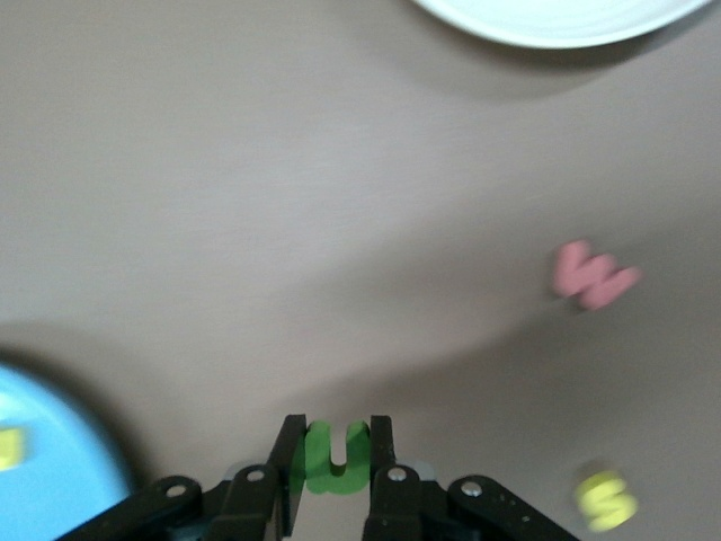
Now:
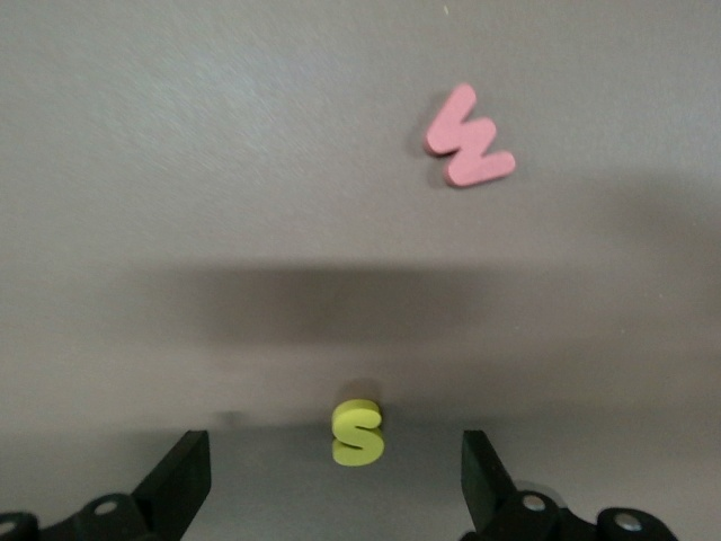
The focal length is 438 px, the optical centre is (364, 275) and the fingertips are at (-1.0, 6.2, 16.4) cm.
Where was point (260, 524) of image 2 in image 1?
out of view
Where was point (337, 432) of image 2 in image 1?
[595, 501]
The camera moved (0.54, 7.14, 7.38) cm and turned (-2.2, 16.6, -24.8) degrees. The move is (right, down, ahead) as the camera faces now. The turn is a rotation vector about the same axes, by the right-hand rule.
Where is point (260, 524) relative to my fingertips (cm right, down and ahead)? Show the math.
In image 1: out of view, so can't triangulate
Depth ≈ 17.8 cm
Right of the camera = (x - centre x) · depth / focal length = (260 - 364) · 17.8 / 438 = -4.2 cm
Down from the camera = (y - centre y) · depth / focal length = (524 - 275) · 17.8 / 438 = 10.1 cm
Offset = (right, down, depth) - fingertips = (-4.2, 10.1, 17.8) - (-1.0, 6.2, 16.4) = (-3.2, 3.9, 1.4) cm
Would closing now pinch that exact spot? no
